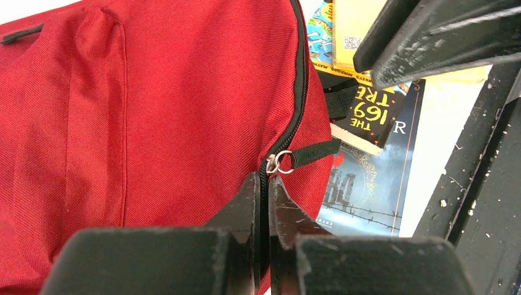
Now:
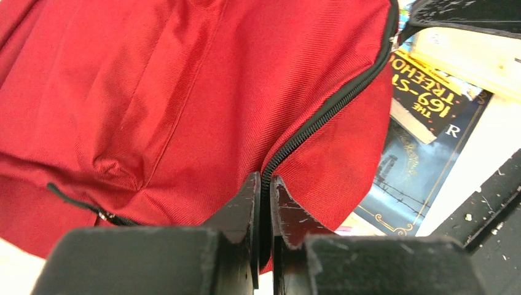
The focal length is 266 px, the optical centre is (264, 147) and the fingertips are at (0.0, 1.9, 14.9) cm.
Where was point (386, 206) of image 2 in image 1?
[360, 230]
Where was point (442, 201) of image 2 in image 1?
[411, 202]
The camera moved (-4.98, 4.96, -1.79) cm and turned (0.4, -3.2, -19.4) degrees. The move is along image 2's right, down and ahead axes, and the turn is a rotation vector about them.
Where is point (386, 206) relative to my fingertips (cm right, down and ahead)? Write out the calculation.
In image 1: (360, 230)
Lens distortion: small
With the camera's turn undone = (360, 230) rotated by (-0.4, 3.2, 19.4) degrees = (343, 264)
Shift in y = 264 - 206 = 58 px
Pixels from centre = 264 - 147 = 117 px
Depth = (focal length · move down - pixels from centre · move ahead) / shift = (266 · 4.96 - 117 · (-1.79)) / 58 = (1319.36 - (-209.43)) / 58 = 1528.79 / 58 = 26.4 cm
Right of the camera = (x - centre x) · depth / focal length = (386 - 264) · 26.4 / 266 = 12.1 cm
Down from the camera = (y - centre y) · depth / focal length = (206 - 147) · 26.4 / 266 = 5.9 cm
From the fingertips = (right, down, depth) - fingertips = (12.1, 5.9, 26.4) - (0.0, 1.9, 14.9) = (12.1, 4.0, 11.5) cm
Between the fingers? no
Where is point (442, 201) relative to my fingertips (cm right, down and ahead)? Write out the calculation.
In image 1: (411, 202)
Lens distortion: small
With the camera's turn undone = (411, 202) rotated by (-0.4, 3.2, 19.4) degrees = (403, 255)
Shift in y = 255 - 201 = 54 px
Pixels from centre = 255 - 147 = 108 px
Depth = (focal length · move down - pixels from centre · move ahead) / shift = (266 · 4.96 - 108 · (-1.79)) / 54 = (1319.36 - (-193.32)) / 54 = 1512.68 / 54 = 28.0 cm
Right of the camera ≈ 18.9 cm
Down from the camera ≈ 5.8 cm
From the fingertips = (right, down, depth) - fingertips = (18.9, 5.8, 28.0) - (0.0, 1.9, 14.9) = (18.9, 3.9, 13.1) cm
Between the fingers? no
